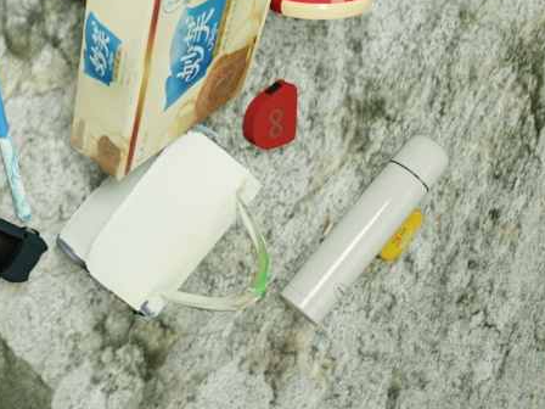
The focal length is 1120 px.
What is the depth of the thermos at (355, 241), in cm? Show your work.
Edge pixels: (438, 143), (298, 311)
Actual size across the line of sight ≈ 22.5 cm
Size in pixels = sqrt((438 - 298)^2 + (311 - 143)^2) = 219 px
Distance from the camera = focal length * actual size / size in pixels = 1120 * 22.5 / 219 = 115.1 cm
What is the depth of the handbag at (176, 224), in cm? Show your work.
Edge pixels: (58, 240), (264, 241)
Actual size across the line of sight ≈ 16.1 cm
Size in pixels = sqrt((264 - 58)^2 + (241 - 240)^2) = 206 px
Distance from the camera = focal length * actual size / size in pixels = 1120 * 16.1 / 206 = 87.5 cm
